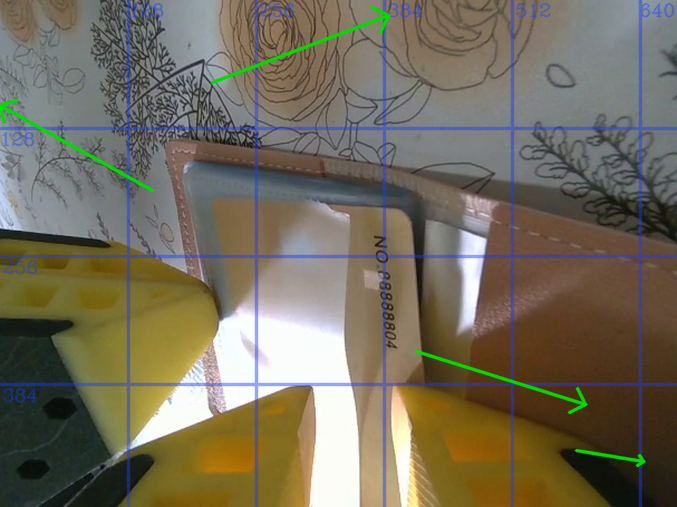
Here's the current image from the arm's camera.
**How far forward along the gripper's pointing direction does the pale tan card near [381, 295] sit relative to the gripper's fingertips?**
0.007 m

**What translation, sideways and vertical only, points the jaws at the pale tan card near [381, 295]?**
0.005 m to the right / 0.023 m up

